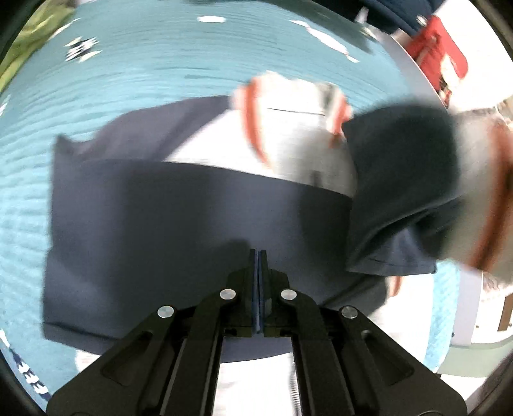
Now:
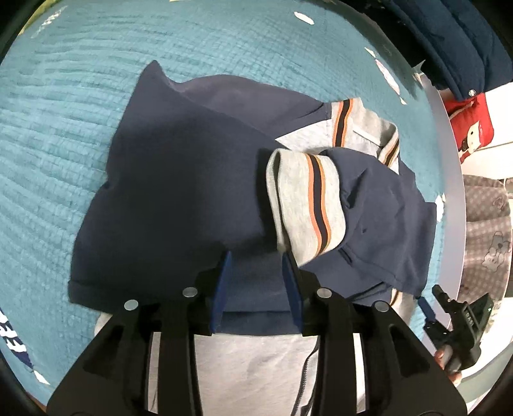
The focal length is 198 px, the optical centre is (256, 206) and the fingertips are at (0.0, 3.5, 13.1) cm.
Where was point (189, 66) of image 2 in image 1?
[94, 121]
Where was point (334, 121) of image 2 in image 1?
[243, 109]
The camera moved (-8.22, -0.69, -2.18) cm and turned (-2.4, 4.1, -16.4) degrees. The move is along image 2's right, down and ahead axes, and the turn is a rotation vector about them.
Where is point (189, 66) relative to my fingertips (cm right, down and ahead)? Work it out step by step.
Same point in image 1: (94, 121)
Lens distortion: too large to triangulate
Estimated depth ≈ 14.6 cm
Right of the camera ≈ -6.5 cm
Down from the camera ≈ -13.5 cm
From the fingertips = (right, down, depth) - fingertips = (-6.5, -13.5, 14.6) - (0.0, 3.5, 13.1) = (-6.5, -17.0, 1.5) cm
Between the fingers? no
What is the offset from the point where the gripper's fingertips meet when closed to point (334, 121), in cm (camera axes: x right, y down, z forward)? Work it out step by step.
Same point in image 1: (243, 109)
Lens distortion: too large to triangulate
Estimated depth ≈ 18.9 cm
Right of the camera ≈ 8.6 cm
Down from the camera ≈ -9.3 cm
From the fingertips = (right, down, depth) - fingertips = (8.6, -9.3, 18.9) - (0.0, 3.5, 13.1) = (8.6, -12.8, 5.8) cm
Between the fingers? no
